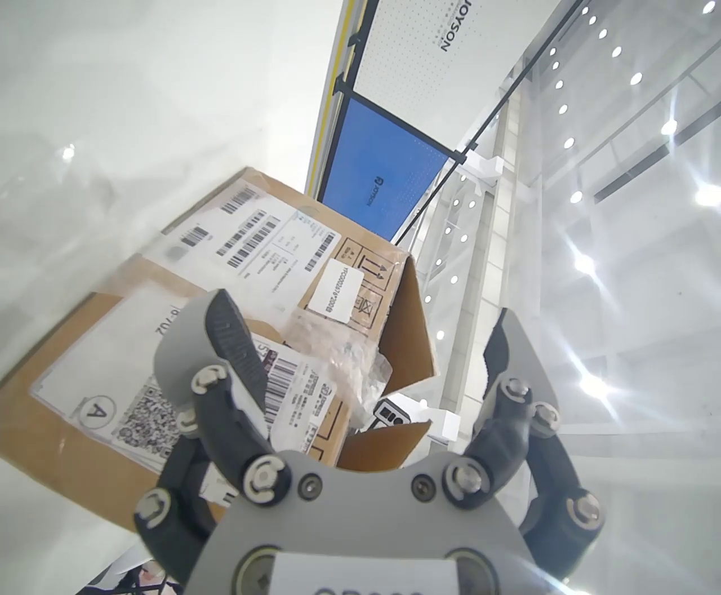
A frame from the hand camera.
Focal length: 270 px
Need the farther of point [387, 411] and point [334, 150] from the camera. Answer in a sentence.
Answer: Checking point [387, 411] against point [334, 150], the farther from the camera turns out to be point [334, 150].
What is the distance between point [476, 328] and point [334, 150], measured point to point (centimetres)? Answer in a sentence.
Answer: The vector from point [476, 328] to point [334, 150] has a length of 453.0 cm.
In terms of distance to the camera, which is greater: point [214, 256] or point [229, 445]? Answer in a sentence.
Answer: Depth comparison of point [214, 256] and point [229, 445]: the farther is point [214, 256].
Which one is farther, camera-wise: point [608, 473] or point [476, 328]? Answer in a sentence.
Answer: Of point [608, 473] and point [476, 328], the more distant from the viewpoint is point [476, 328].
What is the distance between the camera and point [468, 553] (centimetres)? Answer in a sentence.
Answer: From where the picture was taken, point [468, 553] is about 4.8 cm away.
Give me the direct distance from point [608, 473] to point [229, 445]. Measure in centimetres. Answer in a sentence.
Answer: The Euclidean distance from point [608, 473] to point [229, 445] measures 505.1 cm.
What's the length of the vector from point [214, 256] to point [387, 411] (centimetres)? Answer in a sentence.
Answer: The 3D distance between point [214, 256] and point [387, 411] comes to 41.0 cm.
